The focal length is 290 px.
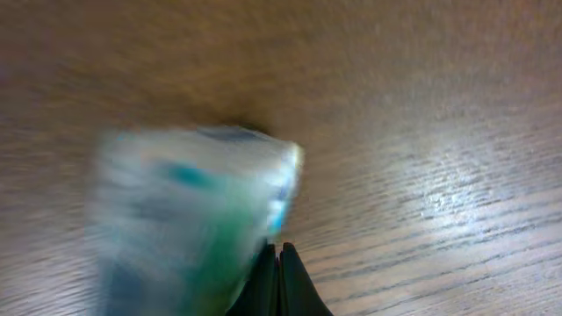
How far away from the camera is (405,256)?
118 mm

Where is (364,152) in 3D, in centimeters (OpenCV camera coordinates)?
(3.0, -0.2, 10.4)

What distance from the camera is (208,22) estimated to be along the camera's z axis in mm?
87

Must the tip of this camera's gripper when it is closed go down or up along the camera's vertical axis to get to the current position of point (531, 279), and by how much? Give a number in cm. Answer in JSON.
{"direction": "down", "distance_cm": 2.3}

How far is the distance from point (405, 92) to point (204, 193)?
0.257 feet

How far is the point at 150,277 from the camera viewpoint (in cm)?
10.1

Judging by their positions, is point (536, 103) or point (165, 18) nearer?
point (165, 18)

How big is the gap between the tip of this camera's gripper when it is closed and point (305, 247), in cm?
1.8

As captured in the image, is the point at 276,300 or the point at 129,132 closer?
the point at 276,300

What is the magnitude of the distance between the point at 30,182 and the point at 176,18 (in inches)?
2.75

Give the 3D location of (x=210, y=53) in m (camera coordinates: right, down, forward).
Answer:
(-0.022, -0.033, 0.089)

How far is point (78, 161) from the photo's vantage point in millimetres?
91

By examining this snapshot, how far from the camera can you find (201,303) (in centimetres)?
10.3

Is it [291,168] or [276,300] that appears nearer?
[276,300]

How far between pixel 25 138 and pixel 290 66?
0.09m

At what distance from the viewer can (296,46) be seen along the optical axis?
9.2 cm

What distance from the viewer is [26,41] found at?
8.1 centimetres

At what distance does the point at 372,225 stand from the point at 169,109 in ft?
0.28

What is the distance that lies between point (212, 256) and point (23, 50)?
0.279 feet

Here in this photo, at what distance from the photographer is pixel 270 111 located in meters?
0.10

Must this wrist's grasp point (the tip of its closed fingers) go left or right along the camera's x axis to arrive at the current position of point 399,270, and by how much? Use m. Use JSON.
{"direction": "right", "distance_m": 0.051}

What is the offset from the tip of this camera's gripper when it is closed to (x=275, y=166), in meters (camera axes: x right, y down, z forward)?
(-0.001, -0.031, 0.002)

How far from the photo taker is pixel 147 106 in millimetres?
90

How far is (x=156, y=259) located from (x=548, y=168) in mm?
159

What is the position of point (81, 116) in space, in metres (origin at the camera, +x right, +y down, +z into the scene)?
(-0.062, -0.013, 0.088)
